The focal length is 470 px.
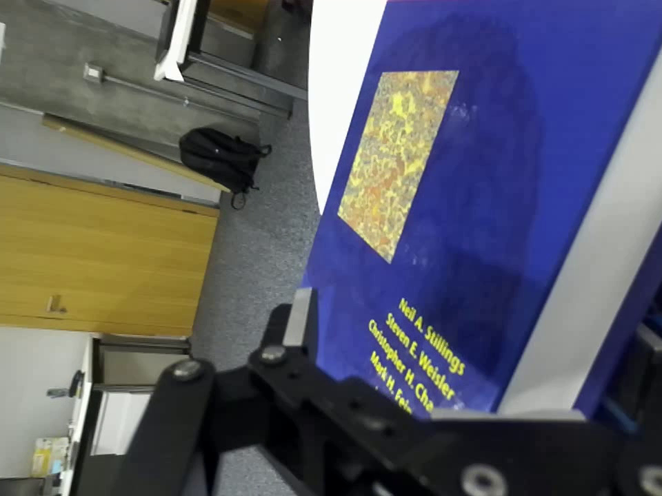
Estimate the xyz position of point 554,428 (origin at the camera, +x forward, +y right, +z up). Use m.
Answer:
(0.086, 0.041, -0.033)

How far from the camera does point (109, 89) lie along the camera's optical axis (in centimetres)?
287.4

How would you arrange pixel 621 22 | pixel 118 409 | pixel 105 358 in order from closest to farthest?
pixel 621 22 < pixel 118 409 < pixel 105 358

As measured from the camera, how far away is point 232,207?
3.379 meters

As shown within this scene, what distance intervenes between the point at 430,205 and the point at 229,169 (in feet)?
9.777

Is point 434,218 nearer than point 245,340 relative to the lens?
Yes

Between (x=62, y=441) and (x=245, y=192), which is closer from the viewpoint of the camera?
(x=245, y=192)

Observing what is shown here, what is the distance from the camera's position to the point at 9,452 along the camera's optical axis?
349.1 centimetres

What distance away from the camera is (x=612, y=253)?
0.379 ft

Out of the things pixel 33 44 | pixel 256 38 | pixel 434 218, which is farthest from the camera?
pixel 256 38

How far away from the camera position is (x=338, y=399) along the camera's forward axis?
0.094 meters

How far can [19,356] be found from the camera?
133.01 inches

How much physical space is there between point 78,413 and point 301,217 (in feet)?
6.658

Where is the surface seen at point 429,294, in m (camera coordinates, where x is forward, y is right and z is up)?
(0.164, 0.035, -0.016)

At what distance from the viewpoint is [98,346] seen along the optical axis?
3360 mm

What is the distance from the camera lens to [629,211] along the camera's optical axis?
11.2cm

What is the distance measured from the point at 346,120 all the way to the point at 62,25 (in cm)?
290.8

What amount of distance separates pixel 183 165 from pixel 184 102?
1.550 feet

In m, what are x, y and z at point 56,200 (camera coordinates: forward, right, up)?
(3.171, -1.788, 0.310)

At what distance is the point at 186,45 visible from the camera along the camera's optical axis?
1811 mm

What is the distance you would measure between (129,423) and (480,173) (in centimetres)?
338.7

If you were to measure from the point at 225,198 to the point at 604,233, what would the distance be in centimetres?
357.4

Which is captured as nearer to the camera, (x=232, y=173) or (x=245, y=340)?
(x=245, y=340)
